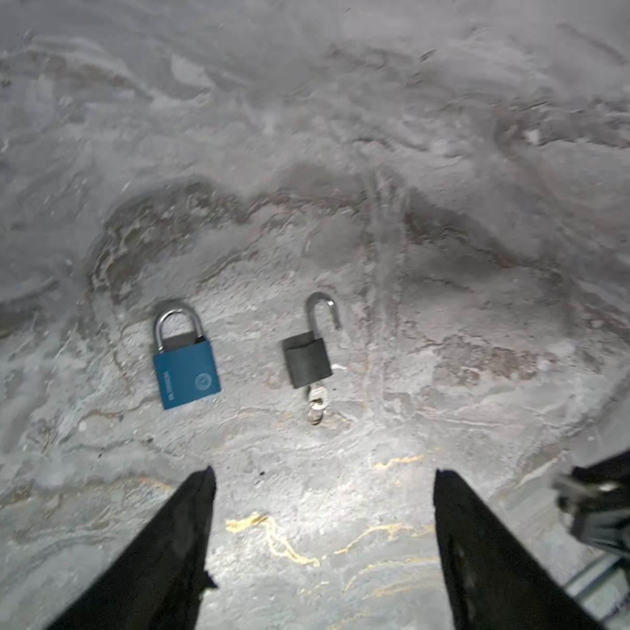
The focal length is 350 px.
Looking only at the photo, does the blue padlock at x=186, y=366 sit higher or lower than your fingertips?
higher
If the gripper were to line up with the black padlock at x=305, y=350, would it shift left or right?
left
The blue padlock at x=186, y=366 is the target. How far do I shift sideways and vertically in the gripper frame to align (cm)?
left by 9.1, down by 5.6
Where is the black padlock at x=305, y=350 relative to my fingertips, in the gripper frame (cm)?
left by 1.3, down by 6.5, forward by 15.7
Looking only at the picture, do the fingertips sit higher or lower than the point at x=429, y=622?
higher
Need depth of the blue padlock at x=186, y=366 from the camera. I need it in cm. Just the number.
23.4
